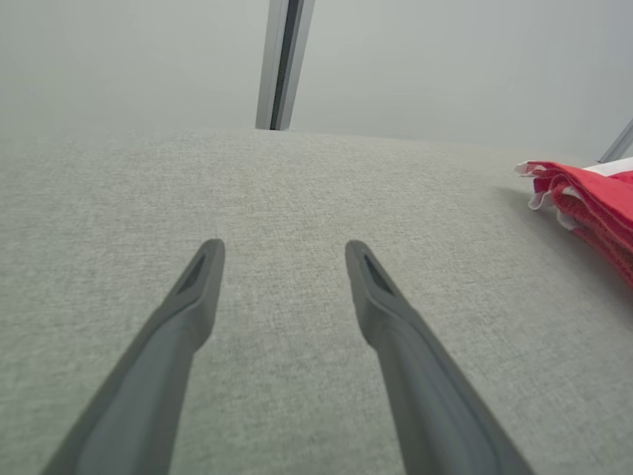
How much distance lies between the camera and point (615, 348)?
0.17 metres

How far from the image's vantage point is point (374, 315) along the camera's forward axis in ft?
0.27

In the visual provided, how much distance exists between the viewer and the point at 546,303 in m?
0.18

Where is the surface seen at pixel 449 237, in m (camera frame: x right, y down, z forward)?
(0.083, 0.000, 0.207)

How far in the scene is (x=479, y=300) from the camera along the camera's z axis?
0.552ft

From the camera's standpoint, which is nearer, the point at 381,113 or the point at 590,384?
the point at 590,384

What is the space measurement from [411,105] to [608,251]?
1.751ft

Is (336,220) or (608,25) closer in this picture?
(336,220)

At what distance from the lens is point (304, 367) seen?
0.12 meters

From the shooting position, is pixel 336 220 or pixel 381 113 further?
pixel 381 113

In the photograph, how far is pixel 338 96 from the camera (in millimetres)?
616

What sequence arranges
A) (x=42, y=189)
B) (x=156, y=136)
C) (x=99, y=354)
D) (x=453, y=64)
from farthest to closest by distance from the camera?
1. (x=453, y=64)
2. (x=156, y=136)
3. (x=42, y=189)
4. (x=99, y=354)

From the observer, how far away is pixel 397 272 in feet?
0.56

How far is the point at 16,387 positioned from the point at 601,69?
110.8 cm

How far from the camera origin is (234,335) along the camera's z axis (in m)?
0.12

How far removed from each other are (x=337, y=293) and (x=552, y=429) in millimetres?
96

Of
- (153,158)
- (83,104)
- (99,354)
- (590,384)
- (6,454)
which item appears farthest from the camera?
(83,104)

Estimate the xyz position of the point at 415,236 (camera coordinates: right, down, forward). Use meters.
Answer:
(0.060, -0.001, 0.200)

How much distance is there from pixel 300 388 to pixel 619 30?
1.03 metres

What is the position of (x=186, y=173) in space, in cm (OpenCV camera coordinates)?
(-8.5, -4.2, 20.4)

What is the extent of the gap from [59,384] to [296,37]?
22.74 inches

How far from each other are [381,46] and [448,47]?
0.465 ft

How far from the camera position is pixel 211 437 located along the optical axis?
9.7cm
